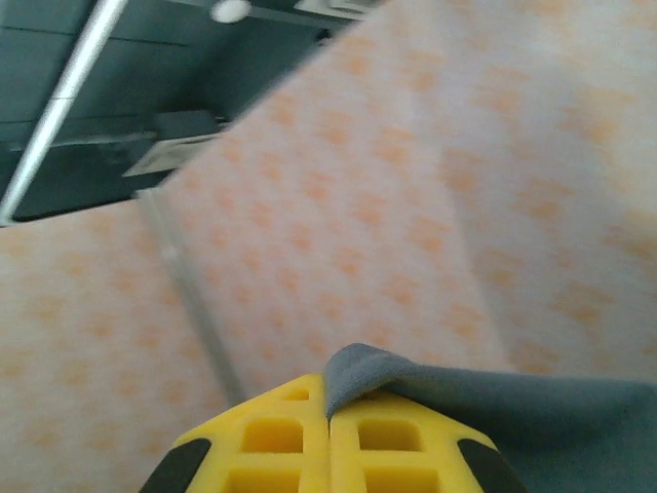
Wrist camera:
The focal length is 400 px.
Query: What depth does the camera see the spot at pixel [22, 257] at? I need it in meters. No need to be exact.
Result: 0.69
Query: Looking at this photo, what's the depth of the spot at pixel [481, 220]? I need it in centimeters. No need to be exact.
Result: 48
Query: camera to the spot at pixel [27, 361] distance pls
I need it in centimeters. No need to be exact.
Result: 66
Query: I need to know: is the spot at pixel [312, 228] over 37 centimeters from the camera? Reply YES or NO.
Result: YES
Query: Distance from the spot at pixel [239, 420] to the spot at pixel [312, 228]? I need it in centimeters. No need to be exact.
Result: 57
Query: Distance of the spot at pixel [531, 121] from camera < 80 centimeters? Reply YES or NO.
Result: YES
